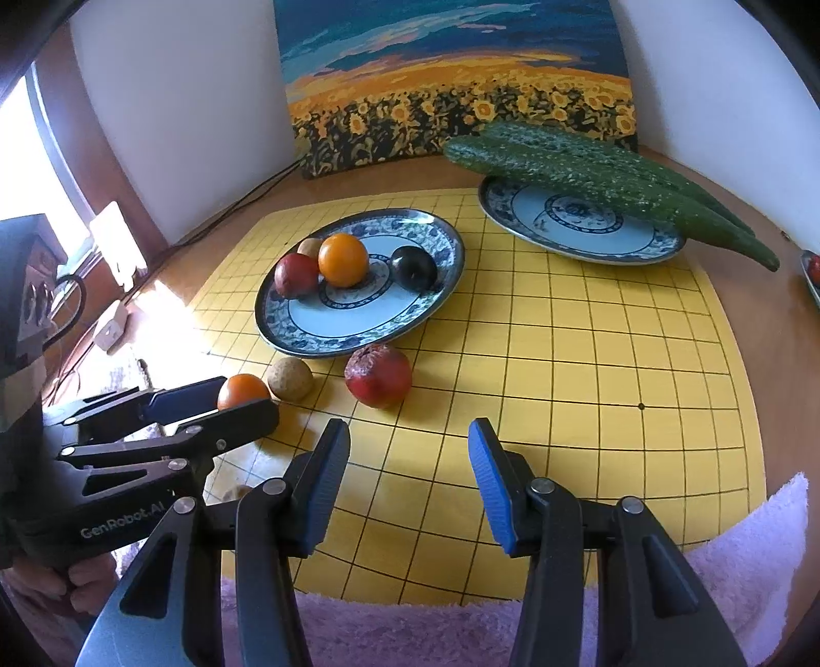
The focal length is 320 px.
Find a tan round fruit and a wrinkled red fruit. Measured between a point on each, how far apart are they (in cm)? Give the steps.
Tan round fruit: at (290, 378), depth ≈ 15.1 cm
Wrinkled red fruit: at (377, 375), depth ≈ 13.2 cm
Gap in the image plane ≈ 4.7 cm
Depth gap = 15.1 - 13.2 = 1.9 cm
Total distance = √(gap in the image plane² + depth gap²) = √(4.7² + 1.9²) = 5.1 cm
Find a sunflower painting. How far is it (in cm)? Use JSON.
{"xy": [461, 86], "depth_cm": 30.0}
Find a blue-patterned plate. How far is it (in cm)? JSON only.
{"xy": [440, 287], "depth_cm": 18.1}
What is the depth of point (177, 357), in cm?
21.7
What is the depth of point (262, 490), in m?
0.07
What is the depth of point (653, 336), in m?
0.14
